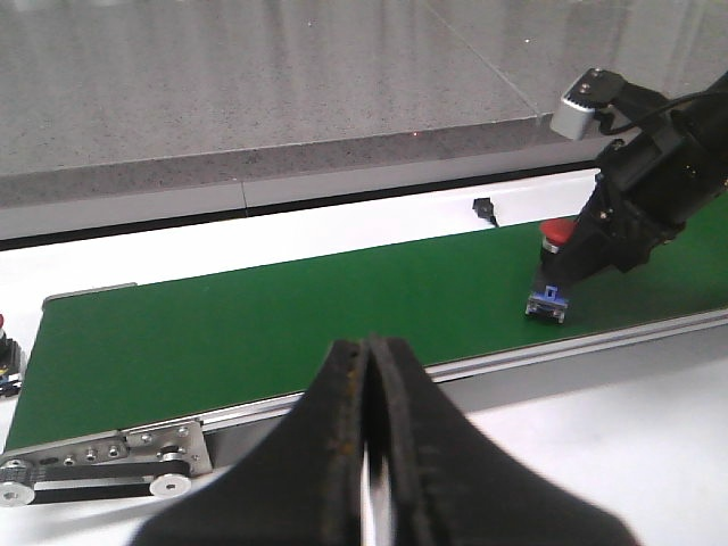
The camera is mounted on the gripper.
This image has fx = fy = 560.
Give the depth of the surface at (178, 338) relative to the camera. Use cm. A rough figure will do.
Around 45 cm.

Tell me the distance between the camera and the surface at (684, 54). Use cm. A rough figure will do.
Around 83 cm.

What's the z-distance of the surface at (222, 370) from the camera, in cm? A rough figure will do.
Around 42 cm.

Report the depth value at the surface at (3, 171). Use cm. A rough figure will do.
Around 60 cm.

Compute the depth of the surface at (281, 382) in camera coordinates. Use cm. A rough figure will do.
Around 41 cm.

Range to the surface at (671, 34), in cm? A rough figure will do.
Around 90 cm.

